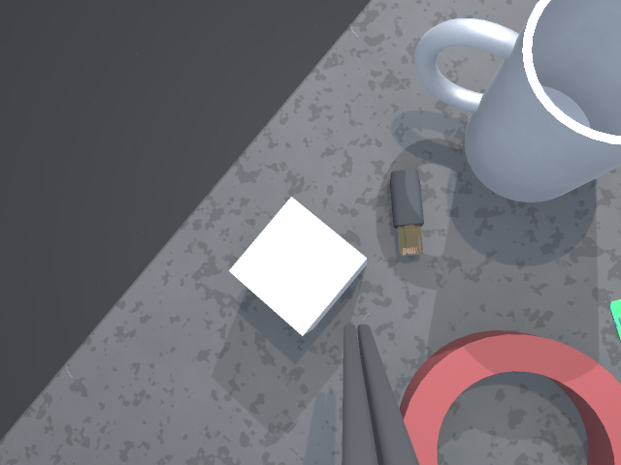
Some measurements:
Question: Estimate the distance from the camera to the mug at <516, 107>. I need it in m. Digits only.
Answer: 0.170

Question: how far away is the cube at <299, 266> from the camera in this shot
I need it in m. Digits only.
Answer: 0.205

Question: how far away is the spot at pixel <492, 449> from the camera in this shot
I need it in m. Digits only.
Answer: 0.226

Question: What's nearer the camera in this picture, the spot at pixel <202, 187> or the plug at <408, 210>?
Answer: plug at <408, 210>

